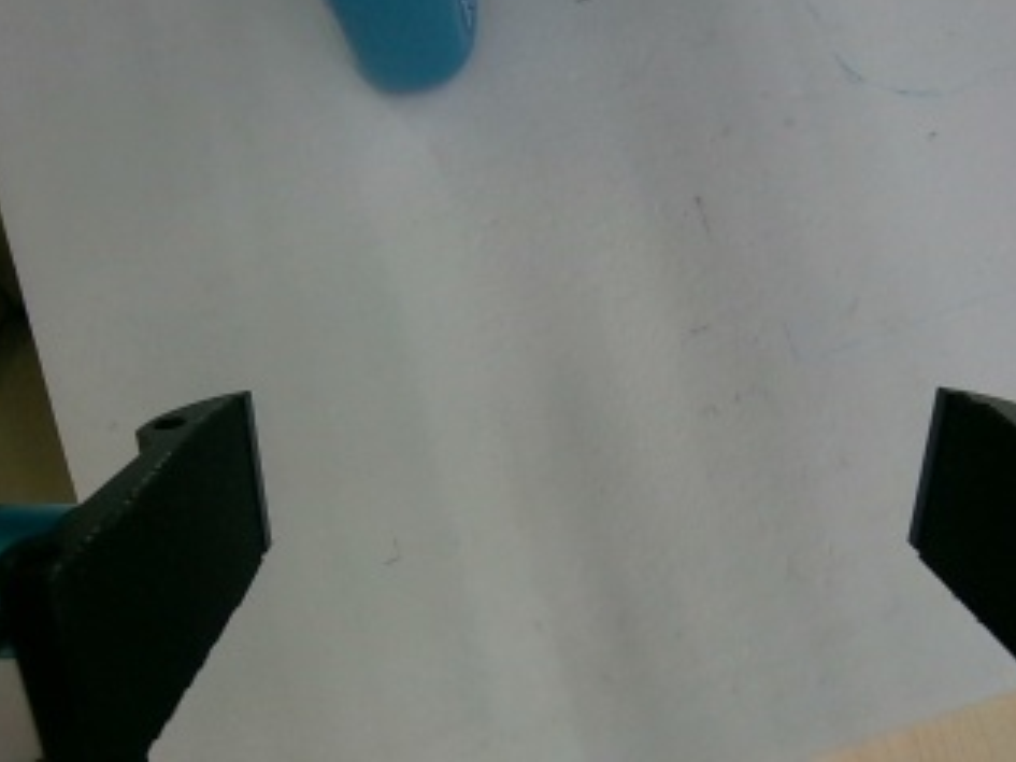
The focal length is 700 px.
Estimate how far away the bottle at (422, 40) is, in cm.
22.8
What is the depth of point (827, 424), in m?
0.23
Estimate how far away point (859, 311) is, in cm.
23.6
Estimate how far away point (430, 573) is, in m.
0.24
